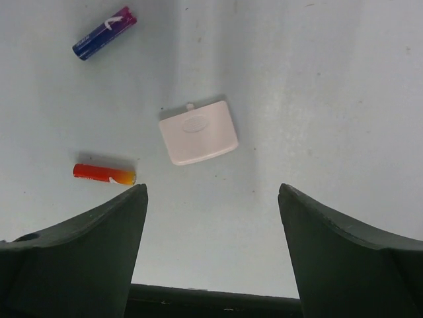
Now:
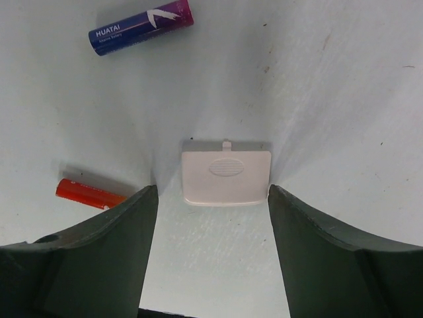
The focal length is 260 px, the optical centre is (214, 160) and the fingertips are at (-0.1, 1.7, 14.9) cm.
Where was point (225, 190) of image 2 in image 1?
[201, 144]
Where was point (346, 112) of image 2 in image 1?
[274, 55]
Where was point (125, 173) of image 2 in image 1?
[123, 149]
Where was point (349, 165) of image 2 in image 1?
[299, 99]
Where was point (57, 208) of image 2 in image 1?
[76, 187]
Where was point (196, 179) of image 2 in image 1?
[176, 141]
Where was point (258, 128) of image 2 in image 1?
[208, 86]
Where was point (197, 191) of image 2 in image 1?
[179, 151]
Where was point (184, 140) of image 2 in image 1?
[157, 111]
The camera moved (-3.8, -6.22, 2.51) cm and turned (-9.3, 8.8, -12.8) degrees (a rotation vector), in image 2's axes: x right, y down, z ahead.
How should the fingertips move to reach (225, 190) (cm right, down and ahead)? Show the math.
In image 1: (201, 144)
Lens distortion: small
Without the rotation = (201, 144) rotated by (9.3, -8.8, 12.8) degrees = (169, 93)
Disparity in y = 93 − 190 = -97 px
Pixels from centre = 93 − 160 = -67 px
Depth = (focal length × move down − pixels from centre × move ahead) / disparity = (260 × (-6.22) − (-67) × 2.51) / (-97) = (-1617.2 − (-168.17)) / (-97) = -1449.03 / (-97) = 14.9 cm
Right of the camera = (x − centre x) × depth / focal length = (225 − 214) × 14.9 / 260 = 0.6 cm
Down from the camera = (y − centre y) × depth / focal length = (190 − 160) × 14.9 / 260 = 1.7 cm
Offset = (right, down, depth) − fingertips = (0.6, 1.7, 14.9) − (-0.1, 1.7, 14.9) = (0.7, 0.0, 0.0) cm
If I closed now, would that point be between the fingertips? yes
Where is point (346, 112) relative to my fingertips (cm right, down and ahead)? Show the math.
In image 1: (274, 55)
Lens distortion: small
Without the rotation = (274, 55) rotated by (9.3, -8.8, 12.8) degrees = (264, 19)
Disparity in y = 19 − 112 = -93 px
Pixels from centre = 19 − 160 = -141 px
Depth = (focal length × move down − pixels from centre × move ahead) / disparity = (260 × (-6.22) − (-141) × 2.51) / (-93) = (-1617.2 − (-353.91)) / (-93) = -1263.29 / (-93) = 13.6 cm
Right of the camera = (x − centre x) × depth / focal length = (346 − 214) × 13.6 / 260 = 6.9 cm
Down from the camera = (y − centre y) × depth / focal length = (112 − 160) × 13.6 / 260 = -2.5 cm
Offset = (right, down, depth) − fingertips = (6.9, -2.5, 13.6) − (-0.1, 1.7, 14.9) = (7.0, -4.2, -1.3) cm
If I closed now, would that point be between the fingertips? no
